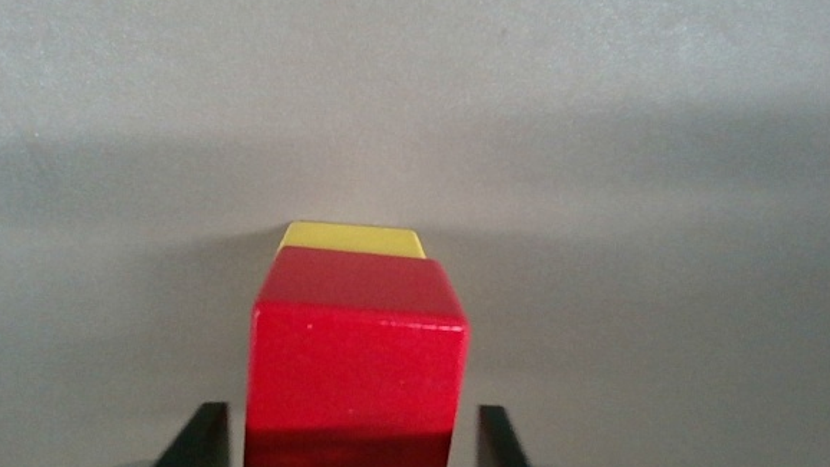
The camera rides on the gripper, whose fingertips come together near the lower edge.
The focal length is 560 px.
What lateral offset separates the red block from the gripper's fingertips, in cm? Tell me briefly.

Around 0.4 cm to the right.

What's the distance to the red block from the camera position, in cm? Answer in a sentence.

That's 13.0 cm.

